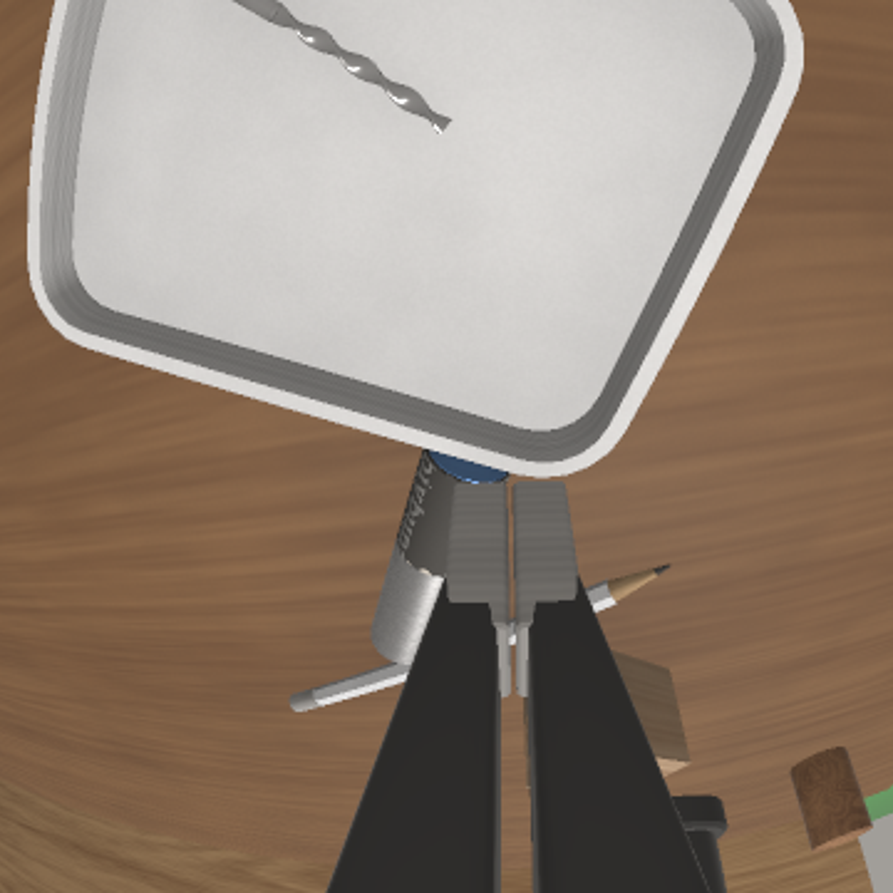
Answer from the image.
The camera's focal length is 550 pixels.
Input: Along the tool's pointing axis, how far past the tip is the tray at 398,226? (in cm)
Output: 2.2 cm
Input: How big is the sideways gap from the hand to the cylinder at 829,799, and which way? (in cm)
Output: right 17.5 cm
Input: left or right for the pencil at 395,673
Output: left
Input: Tell me if the tool tip is pointed at the battery at 422,551 with no more than 1 cm of miss.
Output: no
Input: How much further along its pointing direction must the tool tip go to reach the level of the drill bit at 348,60? (in cm)
Output: 1.9 cm
Input: What is the projected distance from the fingertips to the battery at 422,551 along the approach direction? (in cm)
Output: 0.9 cm
Input: Camera view: the tray at 398,226 left or right of the gripper?
Output: left
Input: if the hand moves 0.9 cm straight ahead, does it still fall short of the pencil at 395,673
Output: yes
